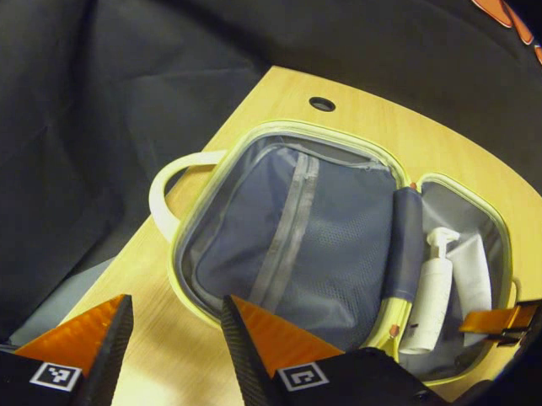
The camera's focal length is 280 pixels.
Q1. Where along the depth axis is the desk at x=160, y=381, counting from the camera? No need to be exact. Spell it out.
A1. twenty centimetres

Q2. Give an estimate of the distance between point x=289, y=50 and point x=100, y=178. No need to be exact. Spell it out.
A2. seventy centimetres

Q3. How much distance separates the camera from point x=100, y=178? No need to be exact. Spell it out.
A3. seventy-two centimetres

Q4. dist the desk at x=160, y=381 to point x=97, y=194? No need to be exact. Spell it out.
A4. seventy-six centimetres

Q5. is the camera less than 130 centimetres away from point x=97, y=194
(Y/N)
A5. Y

